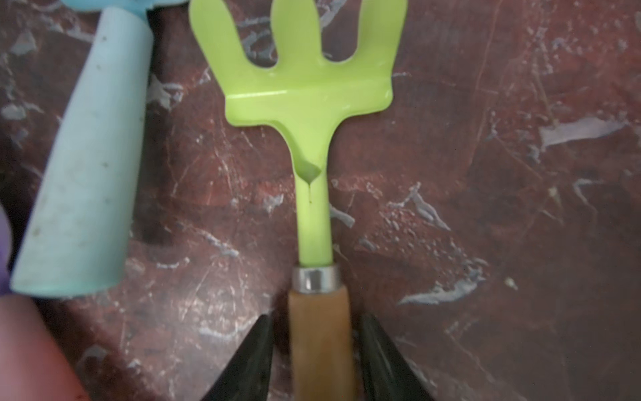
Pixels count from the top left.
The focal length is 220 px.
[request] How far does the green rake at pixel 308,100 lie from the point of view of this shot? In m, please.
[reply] 0.094 meters
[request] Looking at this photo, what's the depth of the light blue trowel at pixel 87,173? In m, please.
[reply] 0.076 meters
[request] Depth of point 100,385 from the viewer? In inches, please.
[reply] 4.1 inches
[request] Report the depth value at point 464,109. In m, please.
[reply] 0.098 meters
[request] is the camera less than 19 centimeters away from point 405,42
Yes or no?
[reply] yes
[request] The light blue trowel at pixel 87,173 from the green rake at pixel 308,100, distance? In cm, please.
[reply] 8.3 centimeters
